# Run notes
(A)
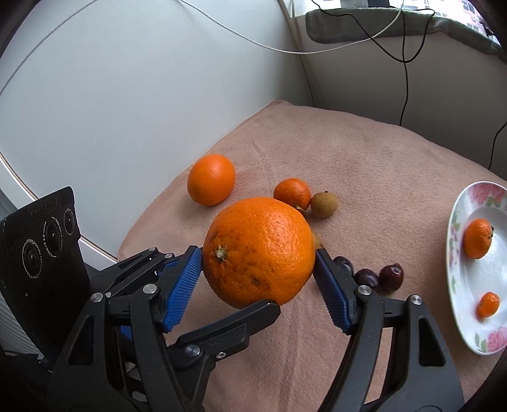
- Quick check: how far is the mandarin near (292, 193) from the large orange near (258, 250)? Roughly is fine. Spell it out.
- Eleven centimetres
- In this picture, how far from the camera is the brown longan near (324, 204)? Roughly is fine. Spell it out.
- Eighteen centimetres
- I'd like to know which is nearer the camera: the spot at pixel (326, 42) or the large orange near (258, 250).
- The large orange near (258, 250)
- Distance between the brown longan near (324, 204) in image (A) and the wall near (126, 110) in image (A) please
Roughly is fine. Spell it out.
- Thirty centimetres
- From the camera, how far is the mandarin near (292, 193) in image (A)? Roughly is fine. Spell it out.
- Nineteen centimetres
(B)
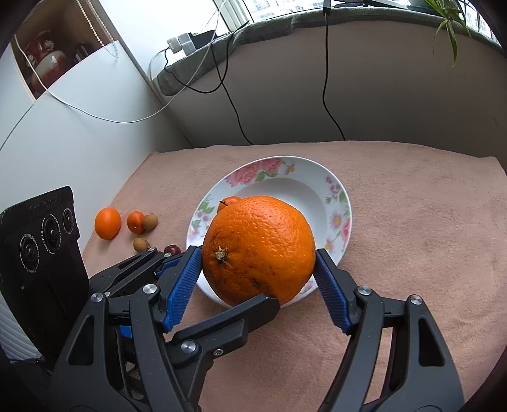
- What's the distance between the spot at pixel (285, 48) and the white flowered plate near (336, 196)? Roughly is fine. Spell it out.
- Twenty-nine centimetres
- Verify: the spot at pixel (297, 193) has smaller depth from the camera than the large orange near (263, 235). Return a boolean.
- False
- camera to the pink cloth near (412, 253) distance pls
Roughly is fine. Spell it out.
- Fourteen centimetres
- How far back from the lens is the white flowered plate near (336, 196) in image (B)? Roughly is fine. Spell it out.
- Eighteen centimetres
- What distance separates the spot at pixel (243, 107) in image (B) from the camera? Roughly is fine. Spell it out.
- Forty-three centimetres
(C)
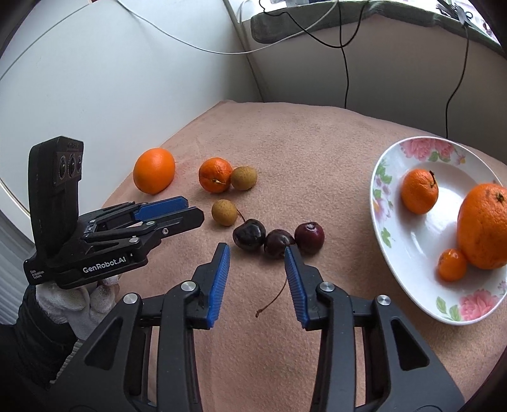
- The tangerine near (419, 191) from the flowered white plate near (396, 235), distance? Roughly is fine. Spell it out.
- Four centimetres
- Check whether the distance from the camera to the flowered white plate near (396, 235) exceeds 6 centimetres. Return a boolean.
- True
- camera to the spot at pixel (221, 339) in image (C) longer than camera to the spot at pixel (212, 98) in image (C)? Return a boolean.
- False
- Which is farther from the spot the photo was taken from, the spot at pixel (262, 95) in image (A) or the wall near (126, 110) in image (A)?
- The spot at pixel (262, 95) in image (A)
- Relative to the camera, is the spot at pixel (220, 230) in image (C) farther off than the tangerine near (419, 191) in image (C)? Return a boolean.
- True
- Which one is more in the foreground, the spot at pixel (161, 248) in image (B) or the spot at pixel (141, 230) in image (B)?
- The spot at pixel (161, 248) in image (B)
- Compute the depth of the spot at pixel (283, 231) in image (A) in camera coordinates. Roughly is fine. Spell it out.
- Ten centimetres
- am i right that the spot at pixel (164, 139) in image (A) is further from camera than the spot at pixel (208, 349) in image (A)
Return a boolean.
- True
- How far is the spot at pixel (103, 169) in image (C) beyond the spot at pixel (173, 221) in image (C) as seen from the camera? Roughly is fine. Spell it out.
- Thirteen centimetres
